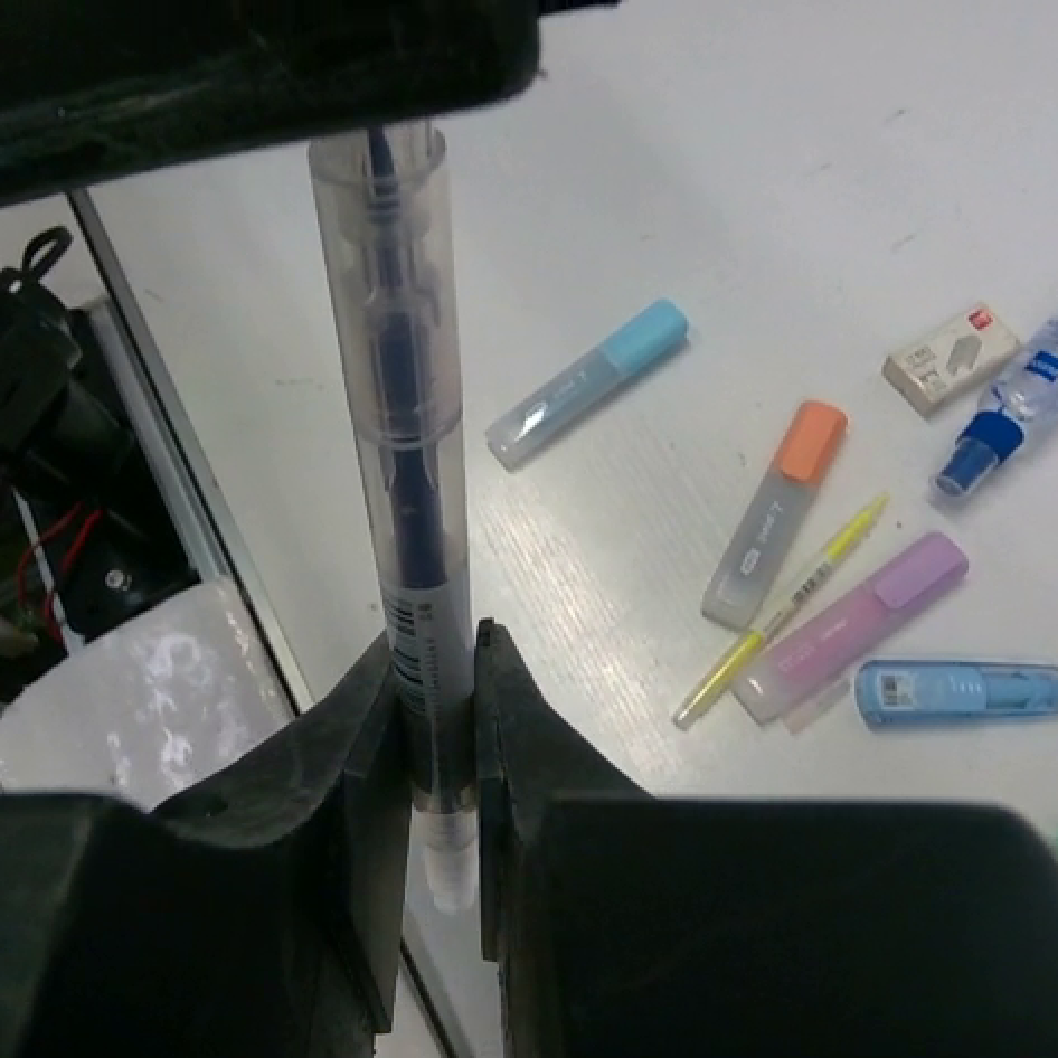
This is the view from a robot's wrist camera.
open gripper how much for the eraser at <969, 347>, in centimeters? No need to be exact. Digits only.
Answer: 3
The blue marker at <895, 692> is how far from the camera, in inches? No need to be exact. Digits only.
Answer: 14
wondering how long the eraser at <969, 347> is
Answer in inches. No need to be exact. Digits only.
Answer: 2
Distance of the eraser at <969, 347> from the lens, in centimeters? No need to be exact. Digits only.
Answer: 41
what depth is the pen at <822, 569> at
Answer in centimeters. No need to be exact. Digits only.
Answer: 40
